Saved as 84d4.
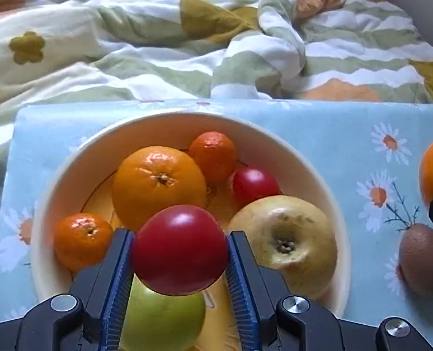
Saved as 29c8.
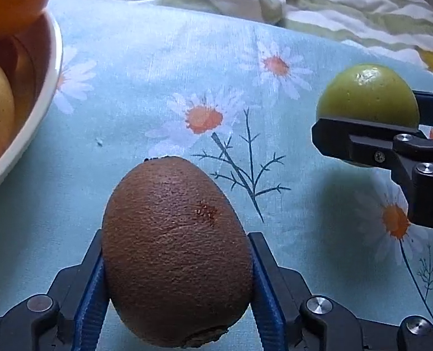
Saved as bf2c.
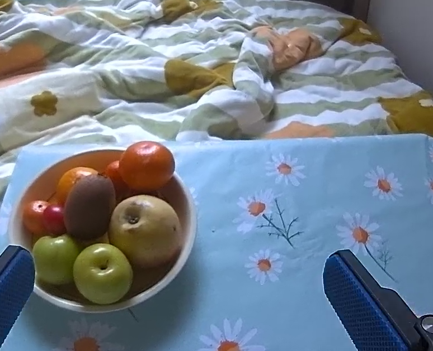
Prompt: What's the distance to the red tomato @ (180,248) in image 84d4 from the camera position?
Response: Around 105 millimeters.

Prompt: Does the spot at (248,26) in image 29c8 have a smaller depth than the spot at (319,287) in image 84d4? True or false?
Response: False.

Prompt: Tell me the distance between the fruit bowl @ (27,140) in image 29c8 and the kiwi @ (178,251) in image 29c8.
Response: Around 83 millimeters.

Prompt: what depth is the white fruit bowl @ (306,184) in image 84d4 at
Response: Around 247 millimeters.

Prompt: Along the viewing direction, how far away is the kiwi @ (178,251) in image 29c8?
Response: Around 95 millimeters.

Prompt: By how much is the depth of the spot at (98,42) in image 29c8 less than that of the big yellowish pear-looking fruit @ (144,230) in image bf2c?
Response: 89 millimeters.

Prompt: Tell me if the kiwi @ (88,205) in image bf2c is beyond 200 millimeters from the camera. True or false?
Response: True.

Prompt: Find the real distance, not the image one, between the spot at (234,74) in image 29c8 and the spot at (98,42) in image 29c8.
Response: Around 95 millimeters.

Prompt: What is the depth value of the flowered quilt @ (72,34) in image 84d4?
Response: Around 543 millimeters.

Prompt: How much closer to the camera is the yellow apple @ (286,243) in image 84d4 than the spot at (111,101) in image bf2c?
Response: 596 millimeters.

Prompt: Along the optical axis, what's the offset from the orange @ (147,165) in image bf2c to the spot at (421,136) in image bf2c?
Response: Around 185 millimeters.

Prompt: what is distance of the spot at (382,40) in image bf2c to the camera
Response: Around 1147 millimeters.

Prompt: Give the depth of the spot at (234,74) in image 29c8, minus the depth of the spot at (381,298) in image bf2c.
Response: 136 millimeters.

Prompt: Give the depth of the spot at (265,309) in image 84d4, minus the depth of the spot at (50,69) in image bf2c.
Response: -728 millimeters.

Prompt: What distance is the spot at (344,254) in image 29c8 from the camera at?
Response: Around 175 millimeters.

